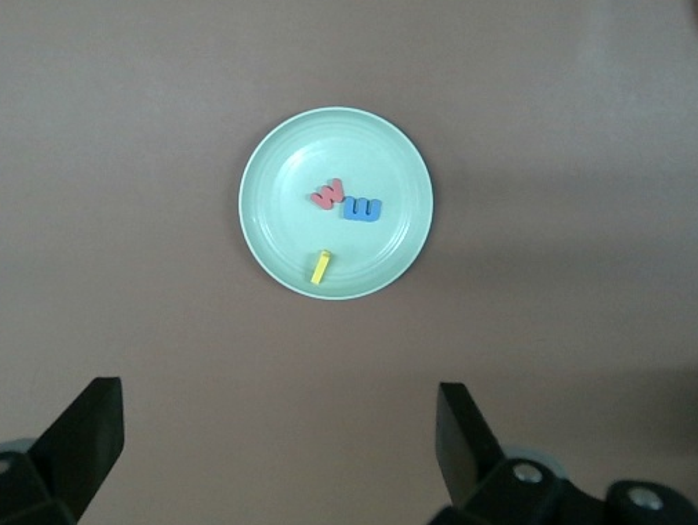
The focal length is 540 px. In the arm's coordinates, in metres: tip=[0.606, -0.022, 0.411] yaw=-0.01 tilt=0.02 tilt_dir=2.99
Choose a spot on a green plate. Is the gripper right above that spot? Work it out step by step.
Green plate: pixel (320, 145)
Spot straight below the gripper: (311, 231)
Error right in the image ≈ 0.011 m
Error up in the image ≈ 0.091 m
Image right, in the arm's axes = (cos(yaw), sin(yaw)) = (cos(-0.01), sin(-0.01)) = (1.000, -0.010)
Image up, in the arm's axes = (-sin(yaw), cos(yaw)) = (0.010, 1.000)
Move = error right × image right + error up × image up = 0.011 × (1.000, -0.010) + 0.091 × (0.010, 1.000) = (0.012, 0.091) m
New position = tip + move = (0.606, -0.022) + (0.012, 0.091) = (0.618, 0.069) m
Distance to move = √(0.012² + 0.091²) = 0.092 m
Lined up (within 0.02 m)? 0.092 ≥ 0.02, so no
